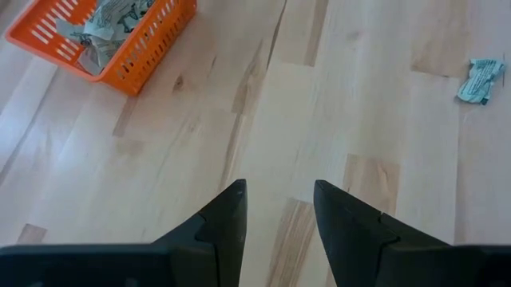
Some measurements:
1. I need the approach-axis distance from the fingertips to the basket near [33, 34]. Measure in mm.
161mm or so.
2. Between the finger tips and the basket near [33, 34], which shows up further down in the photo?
In the photo, the finger tips appear further down.
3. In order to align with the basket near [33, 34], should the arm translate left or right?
Pretty sure it's left.
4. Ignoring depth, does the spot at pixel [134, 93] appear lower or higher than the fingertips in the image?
In the image, the spot at pixel [134, 93] appears higher than the fingertips.
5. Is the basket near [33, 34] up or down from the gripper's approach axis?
The gripper should go up.
